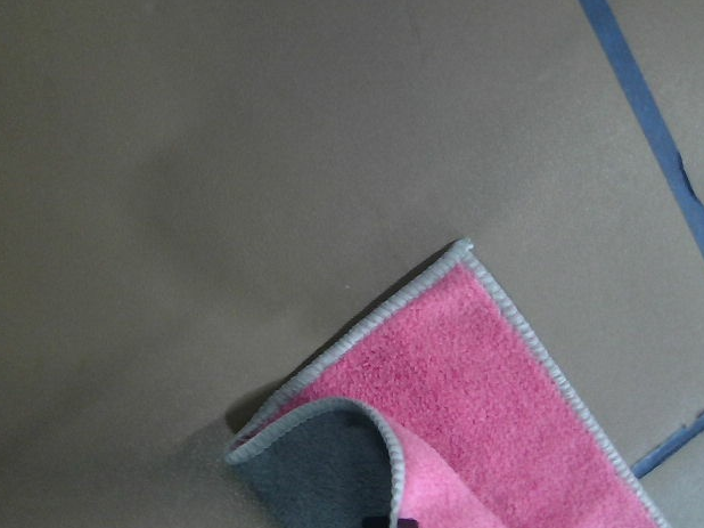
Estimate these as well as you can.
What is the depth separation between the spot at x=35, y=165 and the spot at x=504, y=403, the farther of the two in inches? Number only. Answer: 1.5
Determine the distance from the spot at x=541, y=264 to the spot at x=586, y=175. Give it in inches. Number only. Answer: 1.5
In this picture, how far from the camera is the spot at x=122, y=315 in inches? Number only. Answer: 7.2
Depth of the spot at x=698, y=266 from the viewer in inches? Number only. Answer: 8.7
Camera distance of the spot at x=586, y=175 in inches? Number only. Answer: 8.1
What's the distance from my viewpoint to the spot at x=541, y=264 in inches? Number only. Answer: 8.2
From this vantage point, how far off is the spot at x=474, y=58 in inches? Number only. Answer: 7.5
